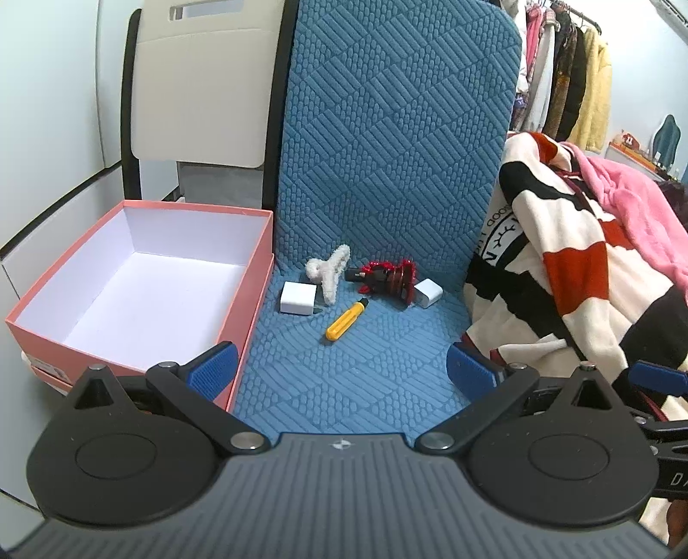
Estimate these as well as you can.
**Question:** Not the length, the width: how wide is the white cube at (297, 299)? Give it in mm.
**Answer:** roughly 53 mm

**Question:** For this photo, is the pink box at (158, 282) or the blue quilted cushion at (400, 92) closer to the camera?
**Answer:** The blue quilted cushion is nearer.

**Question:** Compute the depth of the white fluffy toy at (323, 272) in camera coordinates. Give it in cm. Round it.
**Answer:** The camera is 55 cm from the white fluffy toy at (323, 272).

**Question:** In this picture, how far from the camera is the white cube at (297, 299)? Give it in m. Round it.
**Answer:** Roughly 0.50 m from the viewpoint.

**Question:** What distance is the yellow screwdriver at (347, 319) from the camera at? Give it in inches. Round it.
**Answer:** Looks like 19 in.

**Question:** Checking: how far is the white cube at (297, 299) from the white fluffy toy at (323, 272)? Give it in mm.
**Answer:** Just about 74 mm.

